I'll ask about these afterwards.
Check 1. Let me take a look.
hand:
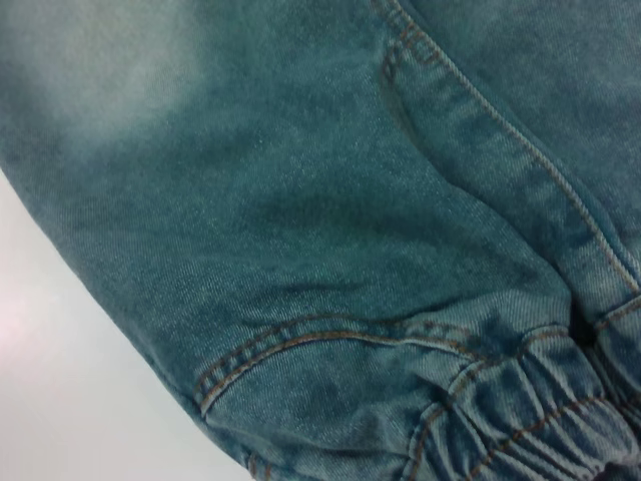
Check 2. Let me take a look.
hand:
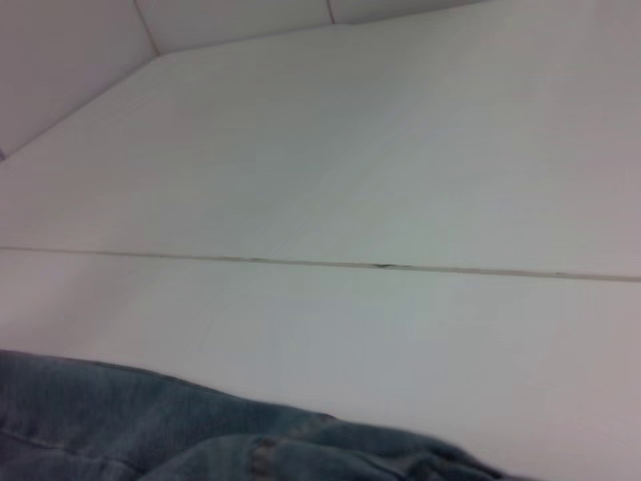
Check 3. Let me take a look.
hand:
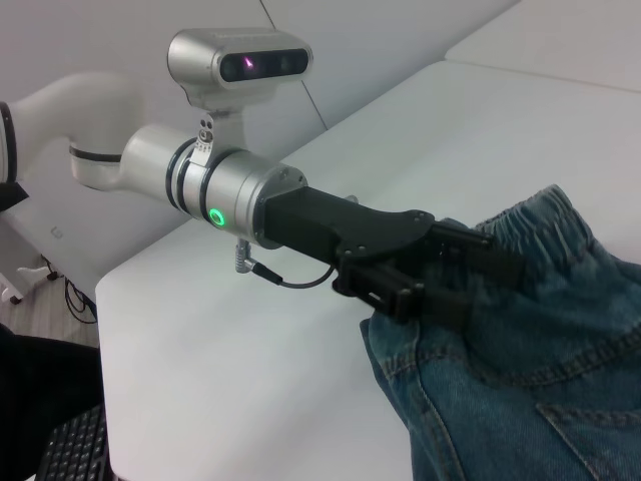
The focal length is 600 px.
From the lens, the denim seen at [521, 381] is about 0.376 m away.
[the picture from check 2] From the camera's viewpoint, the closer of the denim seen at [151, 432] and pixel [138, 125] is the denim seen at [151, 432].
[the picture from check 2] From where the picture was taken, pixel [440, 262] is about 0.406 m away.
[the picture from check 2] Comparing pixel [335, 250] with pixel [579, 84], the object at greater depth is pixel [579, 84].
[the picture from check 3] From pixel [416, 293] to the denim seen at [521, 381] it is 0.105 m.
